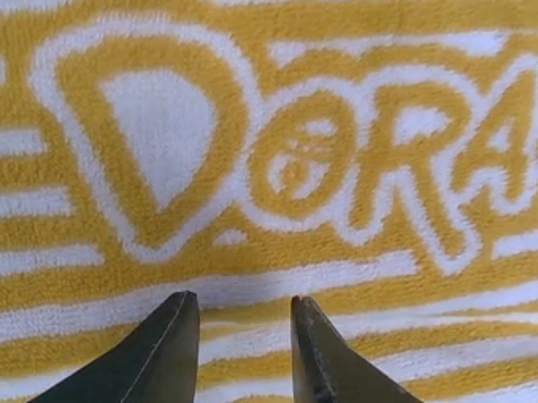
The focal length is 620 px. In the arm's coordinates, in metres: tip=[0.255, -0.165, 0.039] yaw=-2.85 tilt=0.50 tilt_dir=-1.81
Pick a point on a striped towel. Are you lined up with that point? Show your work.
Striped towel: at (427, 72)
Going straight down, the gripper lands at: (222, 258)
Offset right in the image: about 0.055 m
Offset up in the image: about 0.049 m
Image right, in the arm's axes = (cos(yaw), sin(yaw)) = (cos(-2.85), sin(-2.85)) = (-0.958, -0.287)
Image up, in the arm's axes = (-sin(yaw), cos(yaw)) = (0.287, -0.958)
Move = offset right * image right + offset up * image up = 0.055 * (-0.958, -0.287) + 0.049 * (0.287, -0.958) = (-0.039, -0.063) m
Goal = tip + move = (0.255, -0.165) + (-0.039, -0.063) = (0.216, -0.228) m
Distance to move = sqrt((-0.039)^2 + (-0.063)^2) = 0.074 m
Lined up (within 0.02 m)? 0.074 >= 0.02, so no
